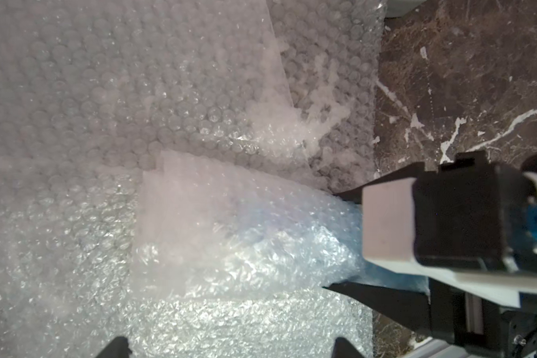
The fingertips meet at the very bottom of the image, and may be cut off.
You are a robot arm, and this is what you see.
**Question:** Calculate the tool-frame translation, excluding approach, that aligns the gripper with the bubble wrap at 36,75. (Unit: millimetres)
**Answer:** left: 118 mm, up: 79 mm

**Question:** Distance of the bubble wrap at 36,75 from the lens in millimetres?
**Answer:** ~162 mm

